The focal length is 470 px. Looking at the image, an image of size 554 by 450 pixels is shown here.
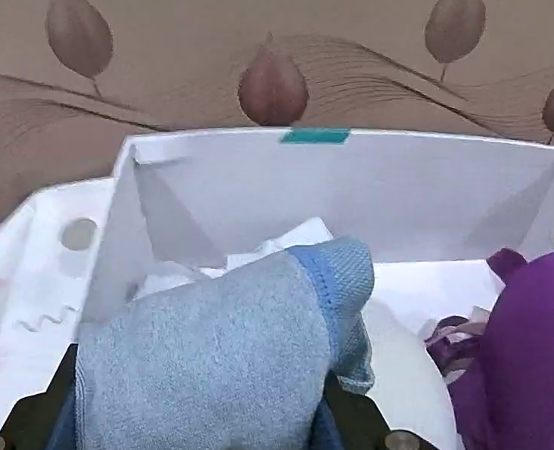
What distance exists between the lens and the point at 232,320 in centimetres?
10.4

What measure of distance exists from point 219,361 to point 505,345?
0.615 feet

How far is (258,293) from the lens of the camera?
0.355 feet

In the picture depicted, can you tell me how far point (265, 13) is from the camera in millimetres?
316

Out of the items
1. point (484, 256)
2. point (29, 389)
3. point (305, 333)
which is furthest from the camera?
point (484, 256)

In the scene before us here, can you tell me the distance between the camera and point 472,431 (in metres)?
0.240

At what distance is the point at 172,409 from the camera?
0.093 meters

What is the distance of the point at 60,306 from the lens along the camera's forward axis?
29.2 cm

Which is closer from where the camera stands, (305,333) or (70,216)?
(305,333)

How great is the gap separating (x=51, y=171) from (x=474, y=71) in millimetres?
393

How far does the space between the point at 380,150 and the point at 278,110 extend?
0.144m

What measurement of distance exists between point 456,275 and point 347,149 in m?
0.144

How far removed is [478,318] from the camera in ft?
0.829

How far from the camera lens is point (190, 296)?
0.371ft

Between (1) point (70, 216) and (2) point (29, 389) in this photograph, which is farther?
(1) point (70, 216)

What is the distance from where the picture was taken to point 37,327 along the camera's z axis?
277 mm

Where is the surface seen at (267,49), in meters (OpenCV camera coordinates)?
(-0.004, -0.134, 0.341)

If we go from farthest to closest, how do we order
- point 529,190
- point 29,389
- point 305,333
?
point 529,190 > point 29,389 > point 305,333

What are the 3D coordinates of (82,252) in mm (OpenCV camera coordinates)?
(-144, 21, 327)

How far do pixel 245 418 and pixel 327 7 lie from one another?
30.2cm

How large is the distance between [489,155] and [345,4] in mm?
148

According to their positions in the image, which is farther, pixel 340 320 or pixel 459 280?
pixel 459 280

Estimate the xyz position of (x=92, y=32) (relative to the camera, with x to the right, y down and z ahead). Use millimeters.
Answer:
(-133, -146, 309)
